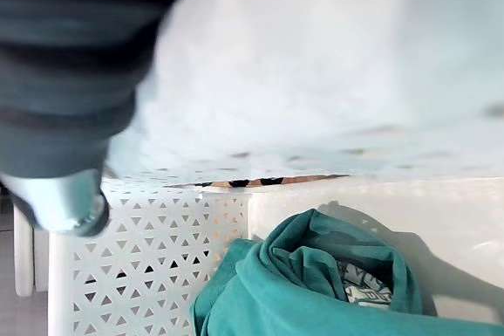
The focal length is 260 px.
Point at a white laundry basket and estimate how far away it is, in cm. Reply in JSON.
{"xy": [132, 279], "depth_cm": 20.9}
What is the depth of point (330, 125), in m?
0.056
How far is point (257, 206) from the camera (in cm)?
29.0
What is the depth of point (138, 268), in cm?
21.3
